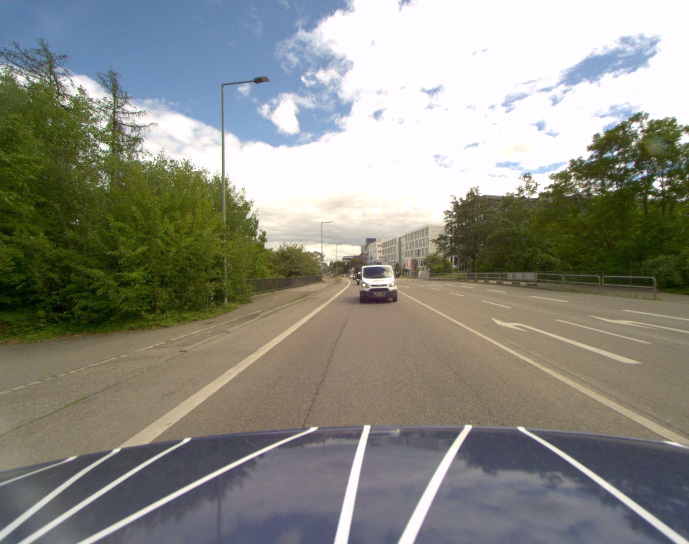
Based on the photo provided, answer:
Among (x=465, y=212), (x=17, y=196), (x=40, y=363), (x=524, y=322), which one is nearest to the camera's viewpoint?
(x=40, y=363)

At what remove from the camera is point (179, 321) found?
37.0 feet

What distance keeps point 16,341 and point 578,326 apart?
1630 centimetres

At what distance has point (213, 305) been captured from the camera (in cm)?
1271

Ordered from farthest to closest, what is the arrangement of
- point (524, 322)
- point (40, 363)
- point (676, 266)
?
1. point (676, 266)
2. point (524, 322)
3. point (40, 363)

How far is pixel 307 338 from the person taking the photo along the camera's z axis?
7.92m

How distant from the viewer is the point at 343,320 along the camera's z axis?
10.8 m

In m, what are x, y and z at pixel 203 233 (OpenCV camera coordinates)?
(-5.09, -1.40, 11.44)

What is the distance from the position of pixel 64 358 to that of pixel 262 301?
378 inches

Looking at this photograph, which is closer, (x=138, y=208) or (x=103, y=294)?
(x=103, y=294)

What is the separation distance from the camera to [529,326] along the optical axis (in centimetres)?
832

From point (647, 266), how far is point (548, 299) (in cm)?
678

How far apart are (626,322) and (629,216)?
57.5ft

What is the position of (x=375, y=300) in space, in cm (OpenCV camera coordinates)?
(200, 171, 1800)

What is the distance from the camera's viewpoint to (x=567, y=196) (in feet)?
84.6

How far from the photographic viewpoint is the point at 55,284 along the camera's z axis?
10.9 metres

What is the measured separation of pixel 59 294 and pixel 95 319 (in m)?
1.18

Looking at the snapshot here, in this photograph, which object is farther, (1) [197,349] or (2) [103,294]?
(2) [103,294]

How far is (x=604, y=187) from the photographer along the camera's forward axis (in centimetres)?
1910

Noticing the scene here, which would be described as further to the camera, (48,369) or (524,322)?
(524,322)

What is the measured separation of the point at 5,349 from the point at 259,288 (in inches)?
443

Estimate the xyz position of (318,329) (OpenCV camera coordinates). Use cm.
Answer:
(-75, 176, 925)

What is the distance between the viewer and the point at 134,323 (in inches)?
421
